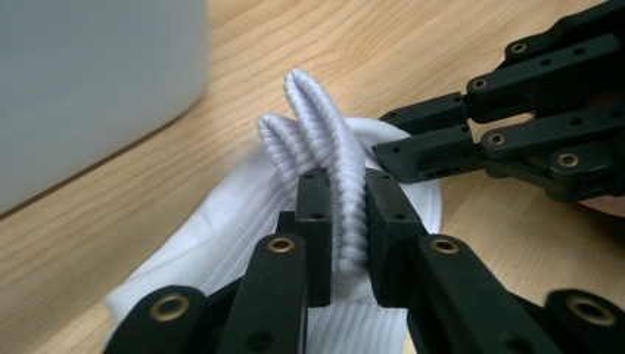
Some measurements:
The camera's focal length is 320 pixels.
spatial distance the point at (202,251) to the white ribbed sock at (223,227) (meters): 0.016
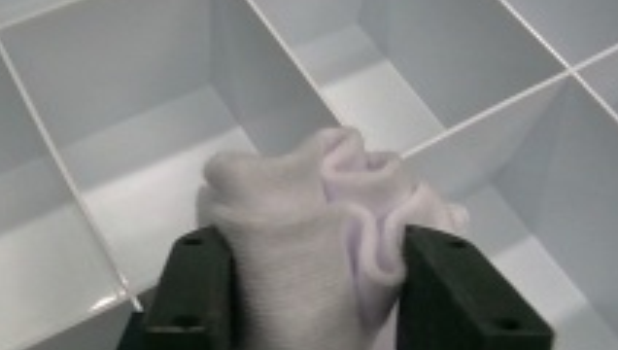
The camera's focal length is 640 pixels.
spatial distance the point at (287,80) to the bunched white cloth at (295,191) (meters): 0.134
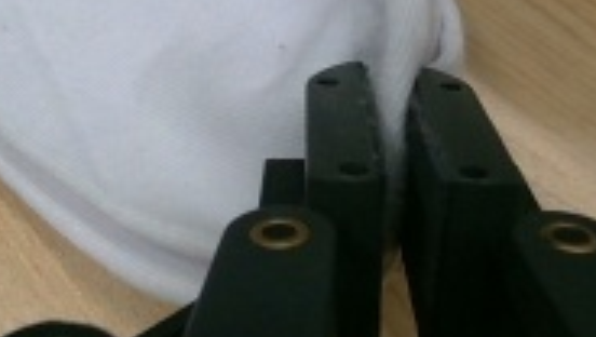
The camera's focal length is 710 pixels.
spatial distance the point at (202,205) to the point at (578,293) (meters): 0.059
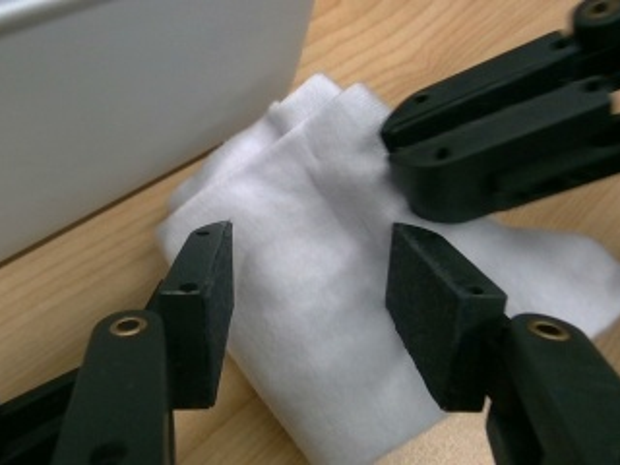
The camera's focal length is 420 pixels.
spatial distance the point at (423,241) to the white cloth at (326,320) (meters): 0.055
